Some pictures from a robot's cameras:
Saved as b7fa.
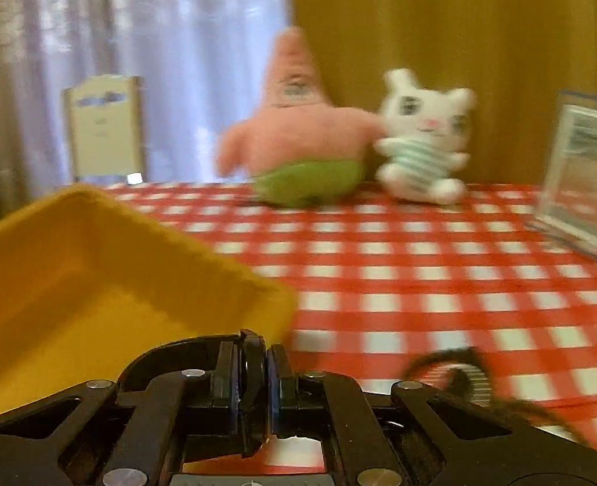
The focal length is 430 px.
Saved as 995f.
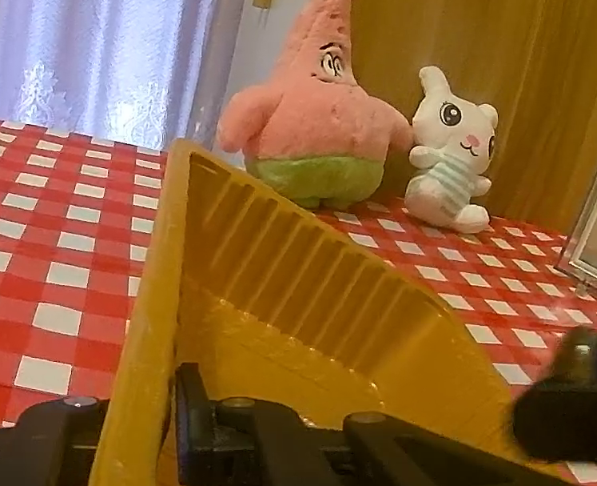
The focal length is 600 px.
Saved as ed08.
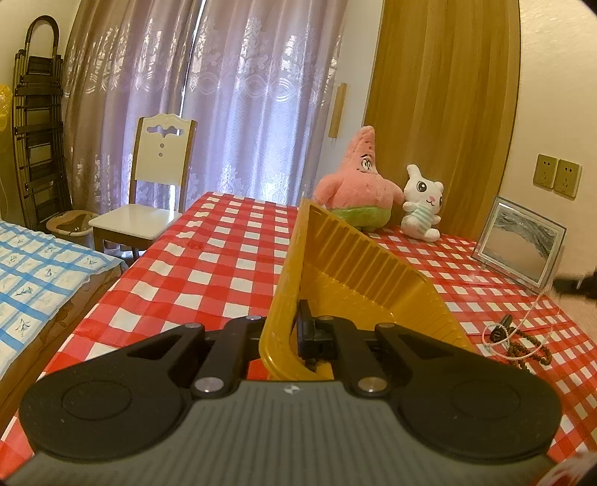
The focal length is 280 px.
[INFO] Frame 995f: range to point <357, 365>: 37 centimetres
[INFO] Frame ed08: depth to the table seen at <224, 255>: 41 centimetres
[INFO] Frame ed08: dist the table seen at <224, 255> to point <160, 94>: 140 centimetres
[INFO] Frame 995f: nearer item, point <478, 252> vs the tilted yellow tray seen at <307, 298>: the tilted yellow tray seen at <307, 298>
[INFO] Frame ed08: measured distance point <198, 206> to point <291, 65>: 114 centimetres
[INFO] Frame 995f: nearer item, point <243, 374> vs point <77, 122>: point <243, 374>
